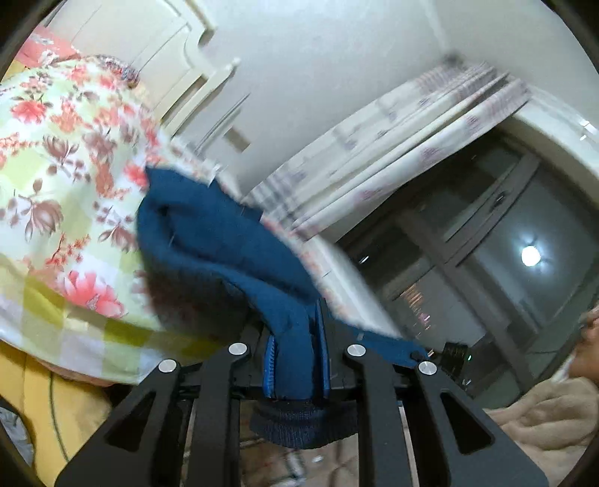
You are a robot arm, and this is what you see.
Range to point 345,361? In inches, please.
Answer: Point 345,361 lies at roughly 3.0 inches from the camera.
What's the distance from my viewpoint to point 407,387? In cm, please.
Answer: The depth of point 407,387 is 6.3 centimetres.
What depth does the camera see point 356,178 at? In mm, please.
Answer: The depth of point 356,178 is 1017 millimetres.
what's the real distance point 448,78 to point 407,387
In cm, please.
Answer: distance from point 448,78 to point 407,387 is roughly 193.0 centimetres
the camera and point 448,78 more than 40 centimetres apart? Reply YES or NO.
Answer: YES.
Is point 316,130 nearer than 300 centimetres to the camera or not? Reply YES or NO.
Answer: YES.
